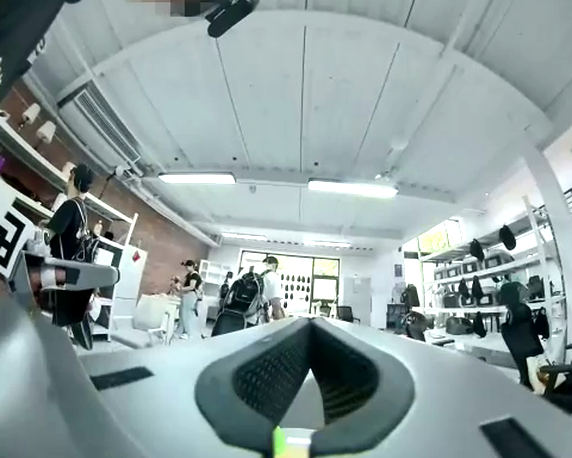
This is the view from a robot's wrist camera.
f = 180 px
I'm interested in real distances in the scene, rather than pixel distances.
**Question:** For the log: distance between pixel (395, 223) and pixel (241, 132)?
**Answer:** Pixel (241, 132) lies at a distance from pixel (395, 223) of about 3.65 meters.

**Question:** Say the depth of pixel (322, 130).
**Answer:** The depth of pixel (322, 130) is 1.87 meters.

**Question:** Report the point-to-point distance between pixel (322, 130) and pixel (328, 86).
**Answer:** A straight line from pixel (322, 130) to pixel (328, 86) would be 0.53 meters long.

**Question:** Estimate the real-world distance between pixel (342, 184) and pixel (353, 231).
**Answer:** The Euclidean distance from pixel (342, 184) to pixel (353, 231) measures 2.42 meters.

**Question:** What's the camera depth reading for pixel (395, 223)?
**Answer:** The distance from the camera to pixel (395, 223) is 3.72 meters.

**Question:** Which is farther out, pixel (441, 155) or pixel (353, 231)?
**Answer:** From the camera's viewpoint, the farther of pixel (441, 155) and pixel (353, 231) is pixel (353, 231).

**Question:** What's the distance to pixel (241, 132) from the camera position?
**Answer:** The distance between the camera and pixel (241, 132) comes out to 2.09 meters.

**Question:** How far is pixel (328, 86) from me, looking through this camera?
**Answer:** From the lens, pixel (328, 86) is about 1.38 meters away.

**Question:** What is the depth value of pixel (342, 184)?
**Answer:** From the lens, pixel (342, 184) is about 2.13 meters away.

